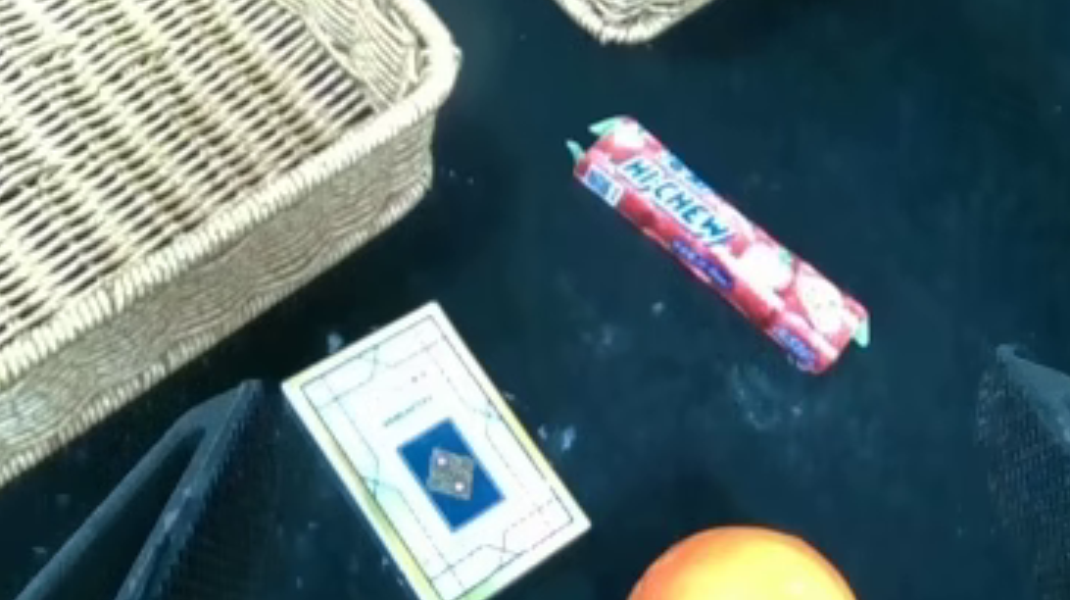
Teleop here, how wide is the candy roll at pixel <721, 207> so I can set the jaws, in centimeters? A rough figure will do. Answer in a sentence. The candy roll at pixel <721, 207> has a width of 3 cm.
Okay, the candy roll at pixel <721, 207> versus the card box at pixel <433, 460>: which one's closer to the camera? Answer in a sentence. From the camera's viewpoint, the closer of the candy roll at pixel <721, 207> and the card box at pixel <433, 460> is the card box.
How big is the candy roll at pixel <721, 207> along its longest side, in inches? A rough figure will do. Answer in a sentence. Taking its longest dimension, the candy roll at pixel <721, 207> measures about 5 in.
